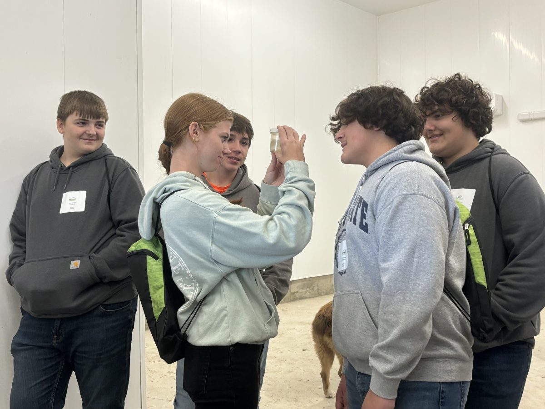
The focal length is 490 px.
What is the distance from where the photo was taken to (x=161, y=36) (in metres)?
5.30

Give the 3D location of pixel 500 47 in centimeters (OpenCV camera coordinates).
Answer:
(323, -222, 700)

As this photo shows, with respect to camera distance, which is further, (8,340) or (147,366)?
(147,366)

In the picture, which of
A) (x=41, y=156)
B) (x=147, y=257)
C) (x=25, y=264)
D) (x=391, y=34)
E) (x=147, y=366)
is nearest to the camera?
(x=147, y=257)

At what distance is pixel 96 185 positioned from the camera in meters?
2.10

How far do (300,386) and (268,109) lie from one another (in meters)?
3.84

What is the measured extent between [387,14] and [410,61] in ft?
3.08

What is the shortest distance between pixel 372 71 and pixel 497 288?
720cm

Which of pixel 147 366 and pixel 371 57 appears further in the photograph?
pixel 371 57

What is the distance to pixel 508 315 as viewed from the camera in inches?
56.8

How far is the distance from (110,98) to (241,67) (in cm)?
364

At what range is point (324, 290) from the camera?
23.6 ft

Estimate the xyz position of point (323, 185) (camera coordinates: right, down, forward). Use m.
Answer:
(0.75, -0.29, 7.29)

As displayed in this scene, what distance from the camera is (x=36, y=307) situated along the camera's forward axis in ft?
6.34

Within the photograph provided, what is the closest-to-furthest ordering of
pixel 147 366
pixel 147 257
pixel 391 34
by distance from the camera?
1. pixel 147 257
2. pixel 147 366
3. pixel 391 34

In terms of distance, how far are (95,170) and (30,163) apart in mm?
447

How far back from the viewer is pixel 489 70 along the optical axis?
7.11 m

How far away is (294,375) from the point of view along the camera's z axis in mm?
3846

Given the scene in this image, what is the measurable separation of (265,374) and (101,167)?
2344 millimetres

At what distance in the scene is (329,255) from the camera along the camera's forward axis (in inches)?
287

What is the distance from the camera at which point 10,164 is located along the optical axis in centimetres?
230

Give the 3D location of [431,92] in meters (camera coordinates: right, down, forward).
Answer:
(0.57, -0.40, 1.77)

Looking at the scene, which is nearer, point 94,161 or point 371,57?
point 94,161
